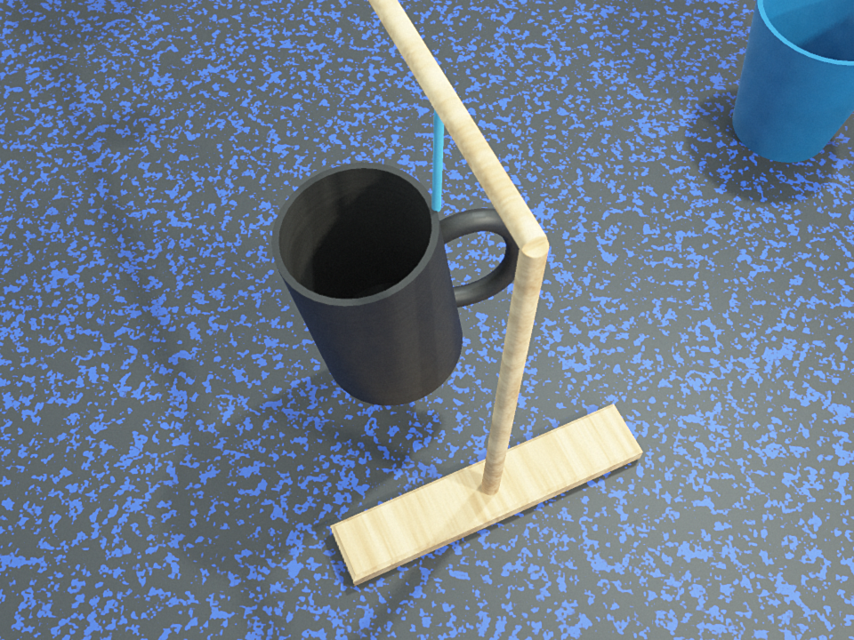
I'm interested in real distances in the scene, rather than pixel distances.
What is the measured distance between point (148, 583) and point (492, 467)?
0.177 meters

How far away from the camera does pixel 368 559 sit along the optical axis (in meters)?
0.471

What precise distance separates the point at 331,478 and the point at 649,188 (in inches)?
10.42

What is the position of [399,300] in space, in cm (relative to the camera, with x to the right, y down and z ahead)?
(-1.1, -0.7, 38.5)

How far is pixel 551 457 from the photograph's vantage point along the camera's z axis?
1.636 feet

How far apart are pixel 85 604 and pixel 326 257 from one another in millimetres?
204

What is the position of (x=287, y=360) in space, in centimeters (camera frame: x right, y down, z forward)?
(-7.6, 2.2, 53.9)

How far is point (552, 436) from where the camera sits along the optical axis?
505 mm

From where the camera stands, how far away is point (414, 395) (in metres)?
0.460

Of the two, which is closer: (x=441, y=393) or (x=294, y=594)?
(x=294, y=594)

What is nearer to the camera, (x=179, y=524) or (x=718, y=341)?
(x=179, y=524)

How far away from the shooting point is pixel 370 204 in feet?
1.420

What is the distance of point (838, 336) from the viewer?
55.0 centimetres

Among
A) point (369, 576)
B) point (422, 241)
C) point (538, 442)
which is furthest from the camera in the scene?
point (538, 442)

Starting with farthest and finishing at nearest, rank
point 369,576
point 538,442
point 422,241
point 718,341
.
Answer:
1. point 718,341
2. point 538,442
3. point 369,576
4. point 422,241

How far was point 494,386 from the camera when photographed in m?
0.532

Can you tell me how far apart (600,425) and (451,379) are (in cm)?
8.4

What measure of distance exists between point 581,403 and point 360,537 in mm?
140

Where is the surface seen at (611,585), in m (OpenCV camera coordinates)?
(0.090, 0.129, 0.478)

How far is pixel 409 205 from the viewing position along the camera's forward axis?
1.384 feet

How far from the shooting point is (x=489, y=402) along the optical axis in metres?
0.527

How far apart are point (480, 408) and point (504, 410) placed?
124 mm
